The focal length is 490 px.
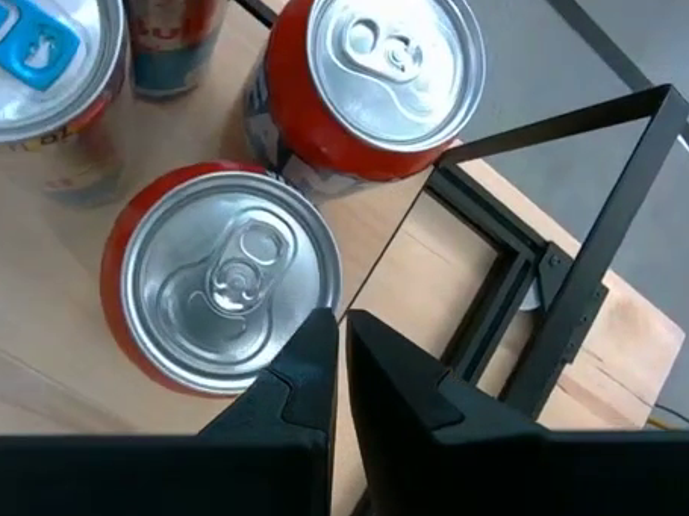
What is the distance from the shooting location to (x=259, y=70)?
14.7cm

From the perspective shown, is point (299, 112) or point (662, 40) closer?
point (299, 112)

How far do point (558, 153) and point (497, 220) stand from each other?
1.260 metres

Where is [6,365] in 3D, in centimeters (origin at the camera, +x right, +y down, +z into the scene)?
(-17.4, 5.6, 24.0)

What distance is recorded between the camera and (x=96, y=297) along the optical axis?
0.215 m

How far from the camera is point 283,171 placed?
0.166 meters

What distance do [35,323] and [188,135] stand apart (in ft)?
0.358

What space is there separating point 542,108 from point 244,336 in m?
1.495

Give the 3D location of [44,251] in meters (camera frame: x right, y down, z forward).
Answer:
(-0.133, -0.003, 0.207)

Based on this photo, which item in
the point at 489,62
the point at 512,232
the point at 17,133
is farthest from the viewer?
the point at 489,62

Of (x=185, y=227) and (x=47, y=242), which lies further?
(x=47, y=242)

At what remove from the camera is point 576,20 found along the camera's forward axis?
147.0cm

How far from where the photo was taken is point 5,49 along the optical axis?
0.292 ft

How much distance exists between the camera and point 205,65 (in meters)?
0.210

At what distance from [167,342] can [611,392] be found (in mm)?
371

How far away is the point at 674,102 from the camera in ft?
0.509

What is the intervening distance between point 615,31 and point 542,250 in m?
1.527

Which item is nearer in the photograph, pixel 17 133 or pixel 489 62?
pixel 17 133

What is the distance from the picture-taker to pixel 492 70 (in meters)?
1.365

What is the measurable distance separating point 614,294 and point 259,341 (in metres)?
0.344

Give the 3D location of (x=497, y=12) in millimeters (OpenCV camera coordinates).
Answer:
(416, -672, 1370)

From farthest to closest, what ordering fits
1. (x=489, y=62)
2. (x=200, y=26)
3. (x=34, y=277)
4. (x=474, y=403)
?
(x=489, y=62)
(x=34, y=277)
(x=200, y=26)
(x=474, y=403)

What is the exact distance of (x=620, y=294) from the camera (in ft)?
1.268
